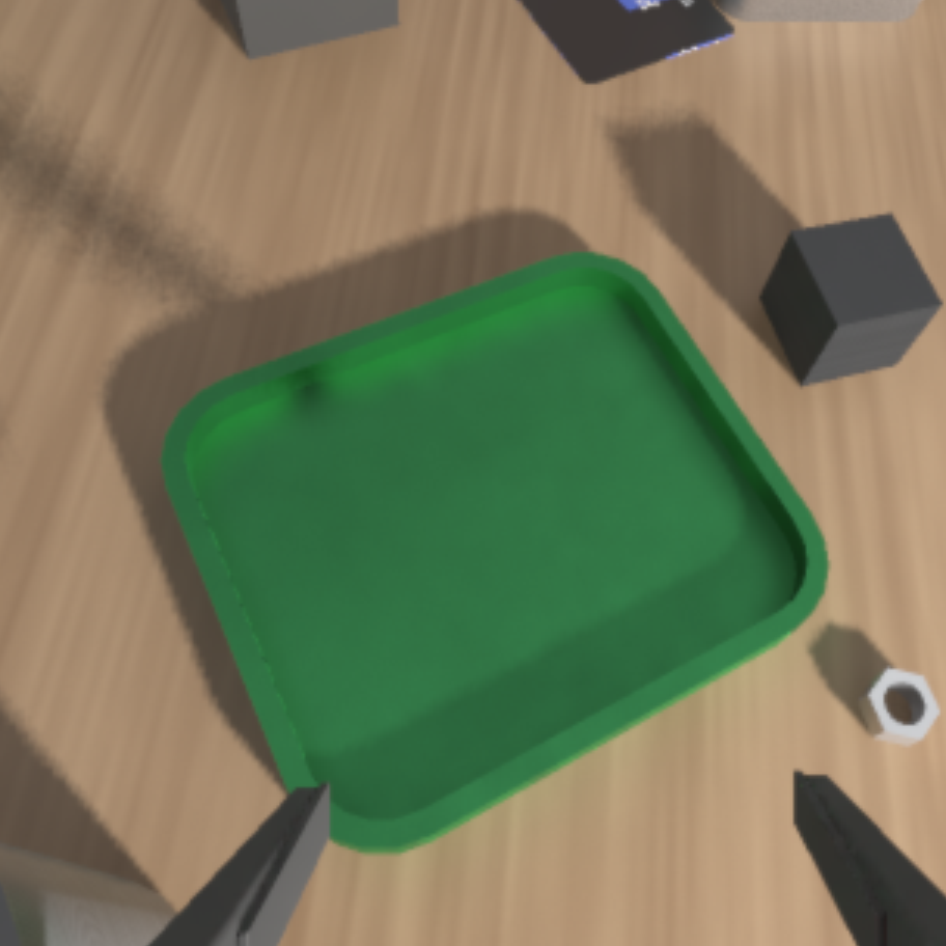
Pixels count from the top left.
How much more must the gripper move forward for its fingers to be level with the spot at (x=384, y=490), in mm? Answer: 75
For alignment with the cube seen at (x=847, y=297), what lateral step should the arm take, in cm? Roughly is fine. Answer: right: 6
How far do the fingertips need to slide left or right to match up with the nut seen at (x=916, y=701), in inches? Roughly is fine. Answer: right: 3
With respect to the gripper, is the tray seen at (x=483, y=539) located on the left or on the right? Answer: left
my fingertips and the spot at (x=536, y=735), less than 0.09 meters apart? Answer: yes
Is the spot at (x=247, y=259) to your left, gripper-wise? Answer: yes
